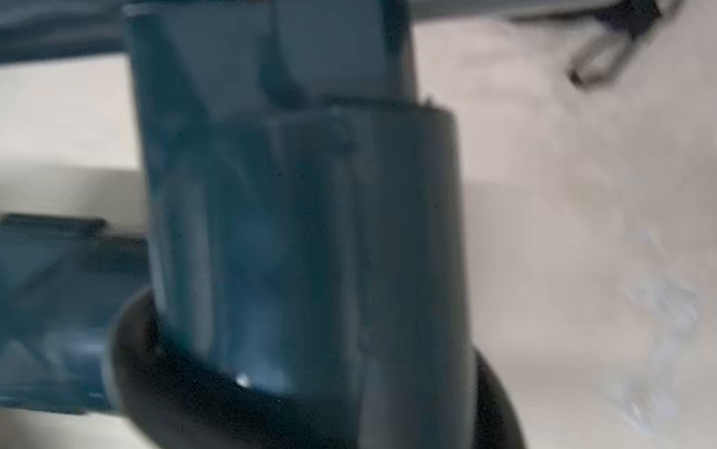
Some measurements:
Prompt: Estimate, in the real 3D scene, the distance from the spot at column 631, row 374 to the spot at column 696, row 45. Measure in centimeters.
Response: 13.3 cm

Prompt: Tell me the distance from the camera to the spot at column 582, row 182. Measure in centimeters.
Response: 26.2 cm

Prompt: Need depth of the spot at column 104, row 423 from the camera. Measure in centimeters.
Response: 27.4 cm

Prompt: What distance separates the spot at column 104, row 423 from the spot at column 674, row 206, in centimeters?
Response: 25.7 cm

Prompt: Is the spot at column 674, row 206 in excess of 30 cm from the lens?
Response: no

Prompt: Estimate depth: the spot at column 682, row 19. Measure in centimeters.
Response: 26.6 cm

